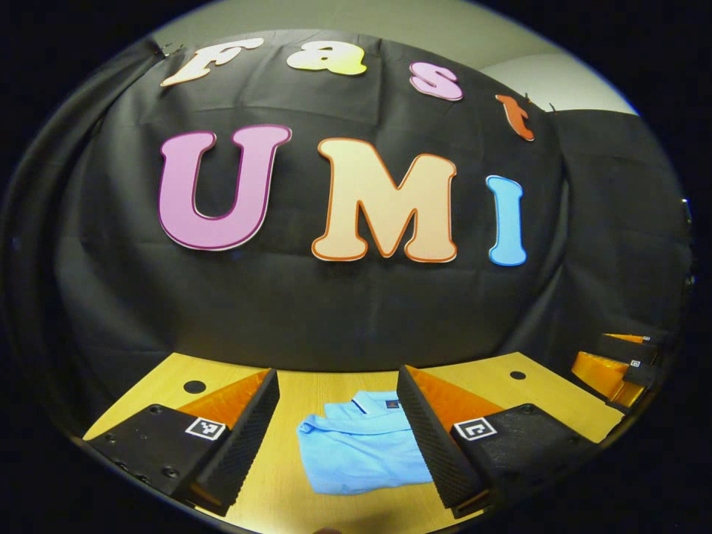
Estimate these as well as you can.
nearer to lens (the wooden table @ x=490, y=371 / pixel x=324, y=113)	pixel x=324, y=113
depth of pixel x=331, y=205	461 millimeters
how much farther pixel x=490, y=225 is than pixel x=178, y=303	130 millimeters
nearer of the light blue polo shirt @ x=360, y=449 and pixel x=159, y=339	the light blue polo shirt @ x=360, y=449
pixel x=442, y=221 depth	518 millimeters
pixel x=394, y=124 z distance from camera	482 millimeters
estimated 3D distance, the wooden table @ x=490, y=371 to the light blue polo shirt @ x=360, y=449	449 millimeters
